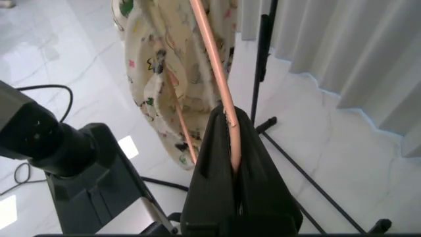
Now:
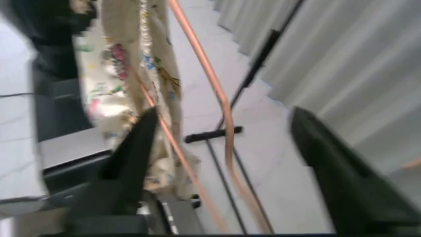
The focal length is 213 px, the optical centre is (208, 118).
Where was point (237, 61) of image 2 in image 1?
[245, 50]
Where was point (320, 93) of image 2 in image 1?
[346, 49]
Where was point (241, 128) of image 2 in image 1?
[275, 119]
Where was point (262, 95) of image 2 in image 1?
[283, 73]
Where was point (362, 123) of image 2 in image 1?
[413, 62]
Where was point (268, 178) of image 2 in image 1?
[323, 160]
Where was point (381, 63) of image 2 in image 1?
out of view
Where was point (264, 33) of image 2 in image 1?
[260, 12]
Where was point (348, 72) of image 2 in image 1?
[371, 12]
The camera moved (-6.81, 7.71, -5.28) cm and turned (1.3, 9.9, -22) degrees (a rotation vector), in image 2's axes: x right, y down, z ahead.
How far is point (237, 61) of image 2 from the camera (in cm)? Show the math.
Same point in image 1: (245, 50)
Lens distortion: small
With the camera's turn undone = (245, 50) rotated by (-1.3, -9.9, 22) degrees = (230, 68)
Shift in x = 230 - 237 = -7 px, too small to triangulate
Estimated depth ≈ 185.2 cm
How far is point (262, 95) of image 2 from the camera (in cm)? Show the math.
Same point in image 1: (283, 73)
Lens distortion: small
With the camera's turn undone = (283, 73) rotated by (-1.3, -9.9, 22) degrees = (254, 103)
Shift in x = 254 - 262 = -8 px, too small to triangulate
Estimated depth ≈ 170.0 cm
